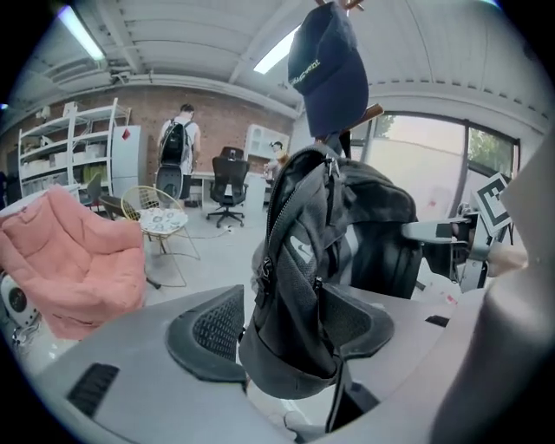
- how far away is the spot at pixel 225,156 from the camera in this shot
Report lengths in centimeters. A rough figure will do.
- About 159 centimeters from the camera.
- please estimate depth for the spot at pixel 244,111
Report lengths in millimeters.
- It's 2430 millimeters away.
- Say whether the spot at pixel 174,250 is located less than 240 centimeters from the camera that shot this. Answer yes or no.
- yes
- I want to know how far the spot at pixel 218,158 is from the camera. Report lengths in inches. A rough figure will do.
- Roughly 61 inches from the viewpoint.
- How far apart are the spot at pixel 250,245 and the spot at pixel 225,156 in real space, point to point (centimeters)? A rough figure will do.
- ~125 centimeters
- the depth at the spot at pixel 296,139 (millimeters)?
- That's 3237 millimeters.
